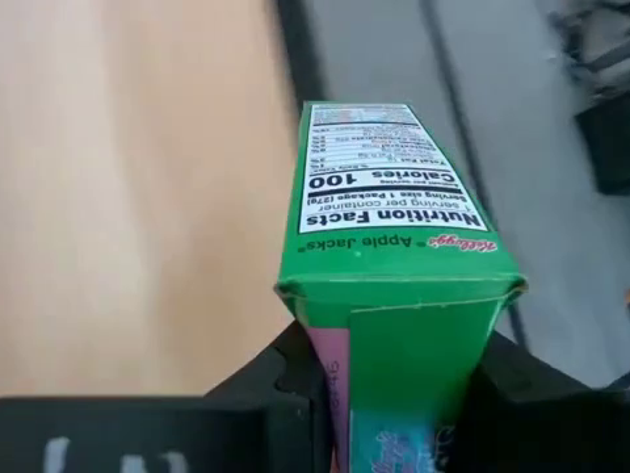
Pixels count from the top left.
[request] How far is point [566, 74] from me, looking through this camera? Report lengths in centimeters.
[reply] 230.3cm
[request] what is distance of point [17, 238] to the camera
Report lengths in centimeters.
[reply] 20.4cm
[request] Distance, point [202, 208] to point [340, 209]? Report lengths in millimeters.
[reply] 175mm
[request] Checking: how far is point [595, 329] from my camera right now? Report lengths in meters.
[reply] 1.983m
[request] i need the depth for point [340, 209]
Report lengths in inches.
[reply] 3.3in
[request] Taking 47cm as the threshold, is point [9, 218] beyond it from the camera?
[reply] No
